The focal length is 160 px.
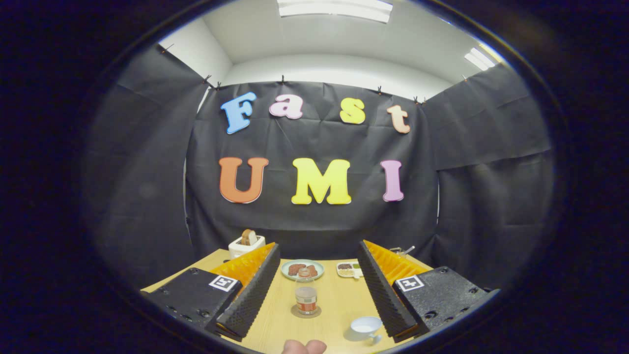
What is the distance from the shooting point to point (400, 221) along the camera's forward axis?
3.142 feet

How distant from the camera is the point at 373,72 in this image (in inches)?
46.25

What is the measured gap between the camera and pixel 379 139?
1.00 metres

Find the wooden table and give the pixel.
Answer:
[275,319]

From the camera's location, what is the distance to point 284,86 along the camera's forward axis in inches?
38.59

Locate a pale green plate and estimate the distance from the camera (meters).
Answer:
[290, 275], 0.566 meters

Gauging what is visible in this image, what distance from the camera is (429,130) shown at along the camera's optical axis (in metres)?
1.04

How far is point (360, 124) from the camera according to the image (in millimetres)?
998

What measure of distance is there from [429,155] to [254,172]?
124.3 centimetres

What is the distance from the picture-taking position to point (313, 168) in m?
0.94

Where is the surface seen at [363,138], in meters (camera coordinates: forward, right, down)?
(0.996, 0.283, -0.333)

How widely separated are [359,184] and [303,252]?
1.885 ft

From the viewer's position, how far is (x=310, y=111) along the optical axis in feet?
3.18

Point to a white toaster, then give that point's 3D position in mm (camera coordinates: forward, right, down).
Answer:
[245,244], at (628, -338, 320)

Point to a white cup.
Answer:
[366, 327]

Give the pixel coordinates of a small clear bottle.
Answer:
(305, 295)

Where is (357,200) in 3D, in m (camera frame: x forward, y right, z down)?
(0.939, 0.219, 0.121)

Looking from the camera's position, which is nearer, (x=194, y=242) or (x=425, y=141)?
(x=194, y=242)

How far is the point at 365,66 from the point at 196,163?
1815 mm

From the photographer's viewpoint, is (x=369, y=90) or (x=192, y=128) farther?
(x=369, y=90)

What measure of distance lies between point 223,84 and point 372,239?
196.7cm

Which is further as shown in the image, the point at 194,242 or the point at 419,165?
the point at 419,165
